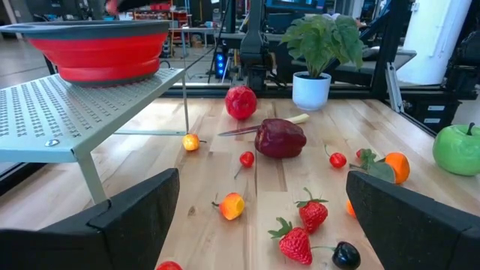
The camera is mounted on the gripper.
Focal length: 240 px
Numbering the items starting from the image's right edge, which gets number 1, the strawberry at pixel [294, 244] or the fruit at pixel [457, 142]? the fruit
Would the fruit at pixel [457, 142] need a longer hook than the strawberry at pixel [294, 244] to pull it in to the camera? yes
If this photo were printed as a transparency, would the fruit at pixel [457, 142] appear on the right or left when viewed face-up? right
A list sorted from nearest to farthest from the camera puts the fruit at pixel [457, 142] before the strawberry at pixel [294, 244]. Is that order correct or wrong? wrong
